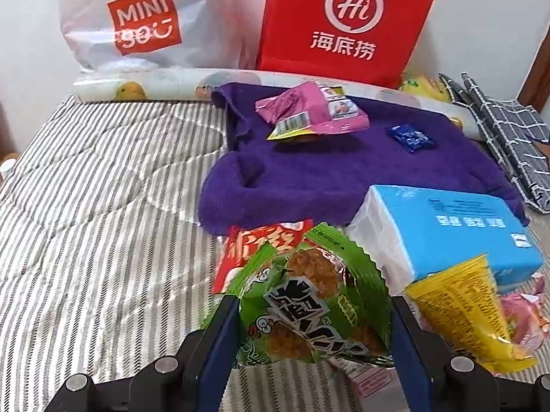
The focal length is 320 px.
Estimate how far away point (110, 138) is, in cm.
29.2
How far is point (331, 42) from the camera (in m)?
0.412
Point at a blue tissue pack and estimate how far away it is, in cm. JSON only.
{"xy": [415, 232], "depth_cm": 20.7}
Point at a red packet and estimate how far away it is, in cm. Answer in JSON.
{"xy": [242, 244], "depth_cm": 20.8}
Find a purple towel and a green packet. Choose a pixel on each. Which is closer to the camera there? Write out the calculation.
Purple towel: pixel (323, 194), depth ~ 24.4 cm
Green packet: pixel (314, 302), depth ~ 9.5 cm
Comparison: 9.5 < 24.4
Closer to the camera: green packet
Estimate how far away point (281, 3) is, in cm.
35.9
